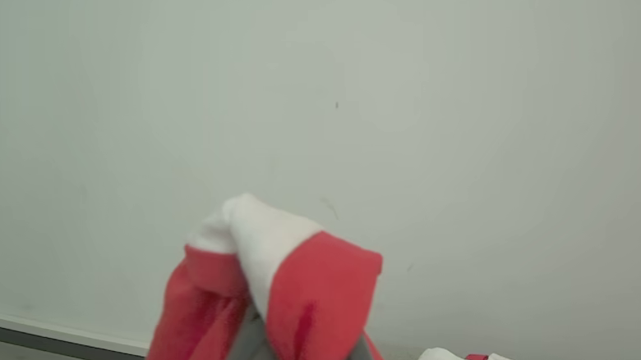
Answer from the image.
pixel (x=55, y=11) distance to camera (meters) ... 0.56
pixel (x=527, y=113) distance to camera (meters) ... 0.54
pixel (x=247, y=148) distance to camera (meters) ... 0.57
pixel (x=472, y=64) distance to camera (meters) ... 0.54
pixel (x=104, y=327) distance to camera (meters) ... 0.65
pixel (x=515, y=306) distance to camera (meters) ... 0.59
